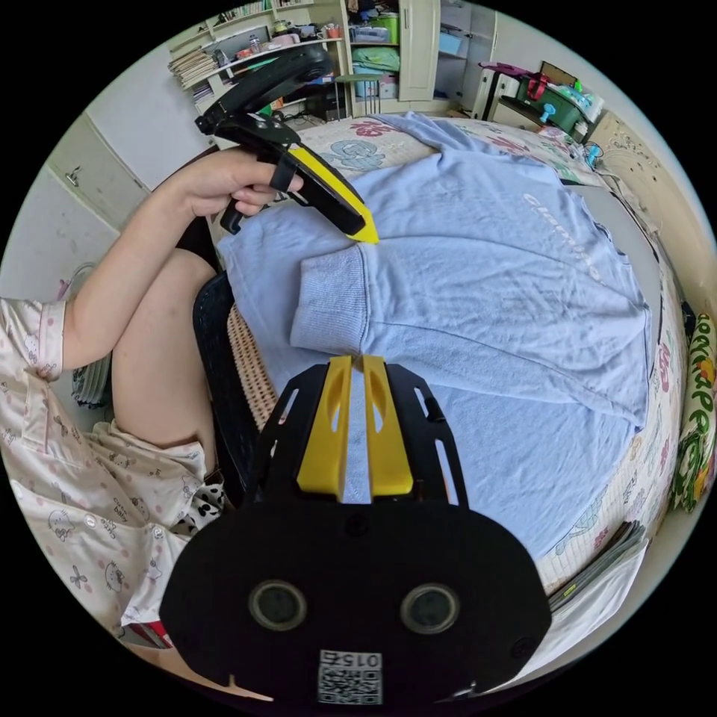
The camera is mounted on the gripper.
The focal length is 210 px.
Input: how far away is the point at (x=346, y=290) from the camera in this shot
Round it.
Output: Approx. 11 inches
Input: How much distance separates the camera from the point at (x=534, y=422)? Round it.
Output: Approx. 9 inches
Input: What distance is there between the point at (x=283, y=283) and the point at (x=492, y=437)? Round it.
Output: Approx. 15 inches
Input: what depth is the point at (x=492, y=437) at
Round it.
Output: Approx. 10 inches
